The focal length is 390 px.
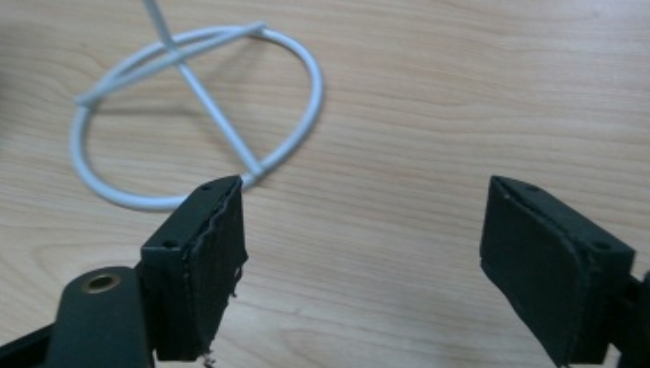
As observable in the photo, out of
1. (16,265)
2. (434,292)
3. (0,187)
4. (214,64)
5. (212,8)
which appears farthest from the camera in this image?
(212,8)

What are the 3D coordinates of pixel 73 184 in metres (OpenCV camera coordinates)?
(-0.122, 0.000, 0.187)

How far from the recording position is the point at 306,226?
159 mm

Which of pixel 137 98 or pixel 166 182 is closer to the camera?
pixel 166 182

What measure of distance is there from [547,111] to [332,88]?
0.106m

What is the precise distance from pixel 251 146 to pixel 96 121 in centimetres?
9.5

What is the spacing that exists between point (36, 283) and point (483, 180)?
0.189 meters

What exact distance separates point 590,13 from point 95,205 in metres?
0.286

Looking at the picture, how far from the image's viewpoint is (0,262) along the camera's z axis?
0.166 meters

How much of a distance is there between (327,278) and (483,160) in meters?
0.085

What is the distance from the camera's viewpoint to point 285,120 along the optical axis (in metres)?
0.197

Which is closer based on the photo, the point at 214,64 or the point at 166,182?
the point at 166,182

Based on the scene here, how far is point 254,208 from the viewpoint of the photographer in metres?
0.167

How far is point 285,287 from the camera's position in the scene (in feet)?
0.474

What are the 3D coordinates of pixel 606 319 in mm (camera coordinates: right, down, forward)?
(49, 24, 67)

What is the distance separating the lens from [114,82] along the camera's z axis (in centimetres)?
22.6

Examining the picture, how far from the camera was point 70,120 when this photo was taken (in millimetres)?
217

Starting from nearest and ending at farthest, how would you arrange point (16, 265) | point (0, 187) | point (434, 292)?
point (434, 292) → point (16, 265) → point (0, 187)

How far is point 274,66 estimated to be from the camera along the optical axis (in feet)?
0.732

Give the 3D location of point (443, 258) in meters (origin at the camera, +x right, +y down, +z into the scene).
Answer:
(0.044, 0.028, 0.144)

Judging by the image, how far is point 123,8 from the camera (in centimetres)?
28.6

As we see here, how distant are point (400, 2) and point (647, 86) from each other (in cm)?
14.4

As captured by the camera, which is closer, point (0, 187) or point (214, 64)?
point (0, 187)
